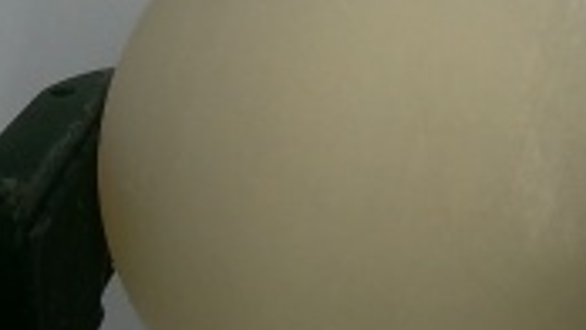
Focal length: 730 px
The surface at 351,75 and the surface at 85,42: which of them is farther from the lens?
Answer:
The surface at 85,42
From the camera, how far is the cream-coloured ball at 388,166 in inches?
Answer:
2.9 inches
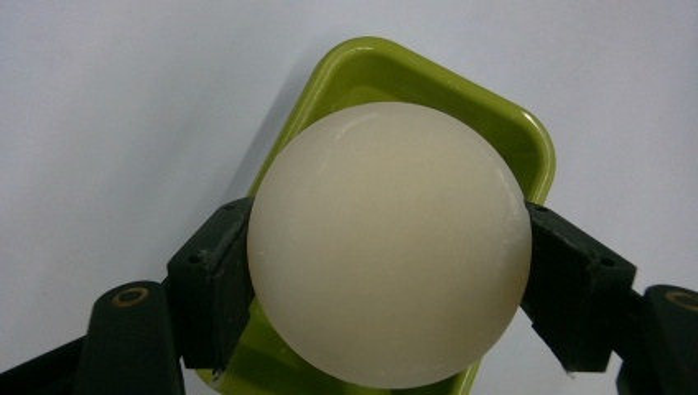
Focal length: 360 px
From the camera, how far is the surface at 73,260 in inches?
Answer:
5.5 inches
